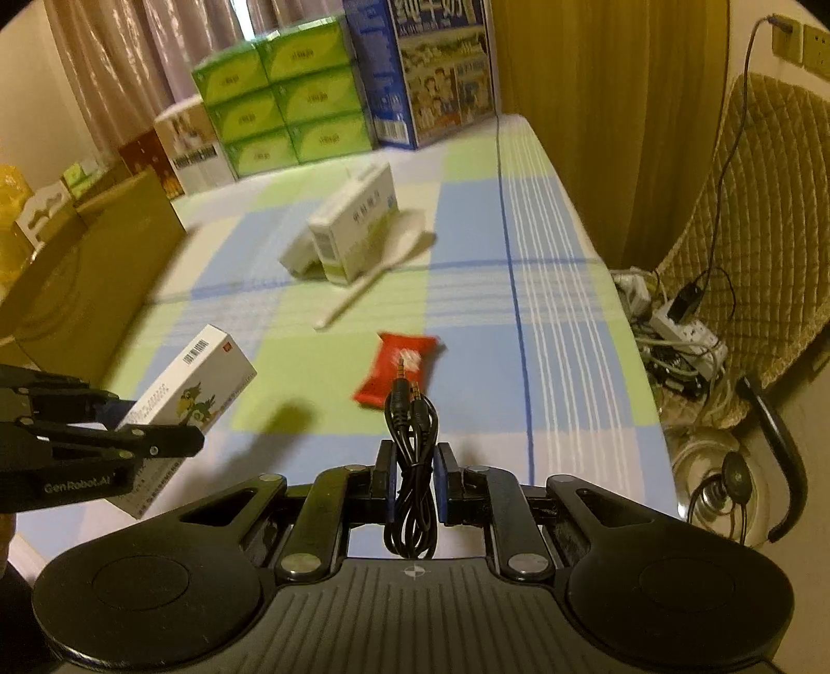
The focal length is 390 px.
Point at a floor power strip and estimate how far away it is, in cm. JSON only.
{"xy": [707, 361], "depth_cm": 51.4}
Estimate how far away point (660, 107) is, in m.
0.541
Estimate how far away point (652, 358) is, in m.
0.576
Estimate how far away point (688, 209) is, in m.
0.713
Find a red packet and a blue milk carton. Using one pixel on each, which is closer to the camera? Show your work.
Red packet: at (396, 347), depth ≈ 27.9 cm
Blue milk carton: at (422, 52), depth ≈ 44.5 cm
Depths: 27.9 < 44.5
Closer: red packet
